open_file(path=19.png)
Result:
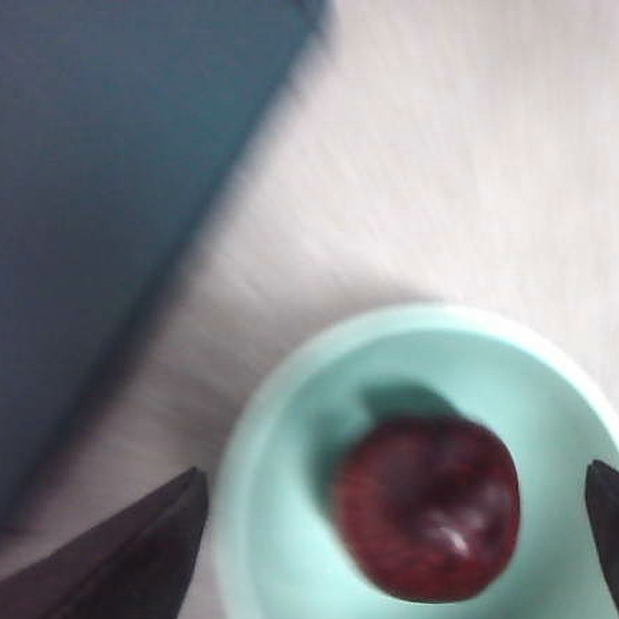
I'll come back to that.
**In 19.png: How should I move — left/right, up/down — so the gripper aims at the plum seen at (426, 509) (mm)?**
Adjust 7 mm to the right and 39 mm down.

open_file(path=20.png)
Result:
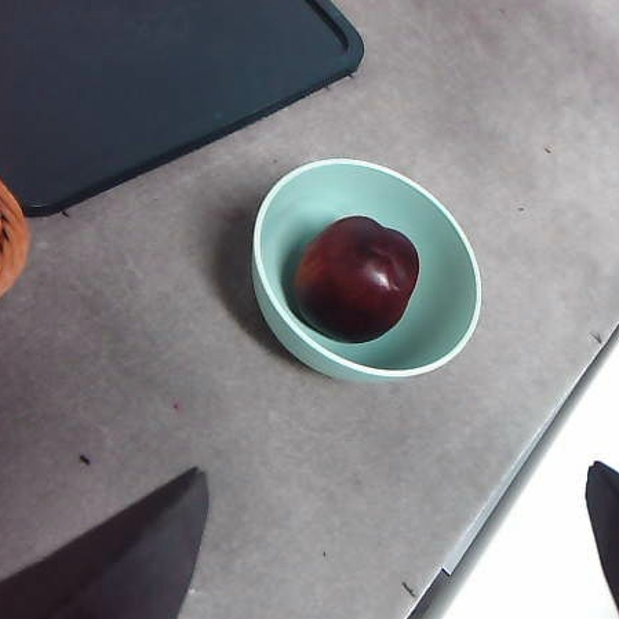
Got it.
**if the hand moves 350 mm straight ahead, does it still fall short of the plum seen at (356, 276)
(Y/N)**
N

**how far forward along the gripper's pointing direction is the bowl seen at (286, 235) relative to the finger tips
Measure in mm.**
Around 226 mm forward.

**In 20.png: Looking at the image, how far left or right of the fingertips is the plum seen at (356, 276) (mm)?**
Roughly 22 mm to the left.

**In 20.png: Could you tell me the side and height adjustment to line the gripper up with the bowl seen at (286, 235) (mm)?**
About 61 mm to the left and 2 mm up.

